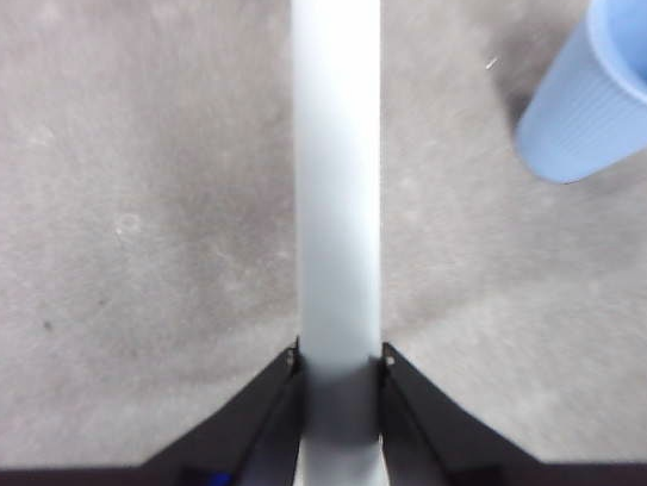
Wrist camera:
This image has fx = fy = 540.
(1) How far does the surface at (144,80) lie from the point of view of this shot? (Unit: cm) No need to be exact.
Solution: That's 34 cm.
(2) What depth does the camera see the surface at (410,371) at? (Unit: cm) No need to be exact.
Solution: I'd estimate 11 cm.
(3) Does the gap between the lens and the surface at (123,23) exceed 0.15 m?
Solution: Yes.
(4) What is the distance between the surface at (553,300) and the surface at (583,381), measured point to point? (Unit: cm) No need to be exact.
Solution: Roughly 5 cm in a straight line.
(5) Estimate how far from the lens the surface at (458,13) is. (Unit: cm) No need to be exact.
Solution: Roughly 38 cm.
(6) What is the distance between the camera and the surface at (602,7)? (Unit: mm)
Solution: About 264 mm.
